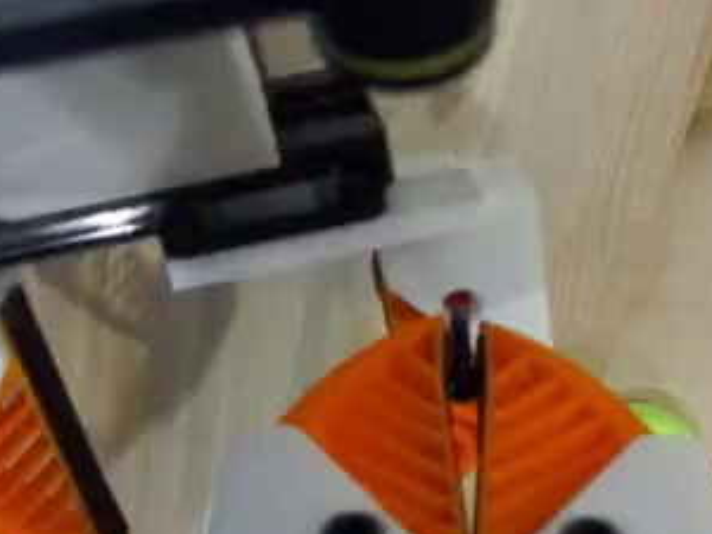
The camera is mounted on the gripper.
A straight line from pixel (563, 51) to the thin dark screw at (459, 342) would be 23.6 centimeters long.
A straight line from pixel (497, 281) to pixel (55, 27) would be 15.1 centimeters long.
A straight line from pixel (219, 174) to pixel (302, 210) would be 2.0 centimeters long.
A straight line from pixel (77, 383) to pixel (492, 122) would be 22.6 centimeters long.
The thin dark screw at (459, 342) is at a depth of 17.8 centimeters.
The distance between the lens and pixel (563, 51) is 37.6 centimeters.
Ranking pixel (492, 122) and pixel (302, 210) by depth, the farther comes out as pixel (492, 122).
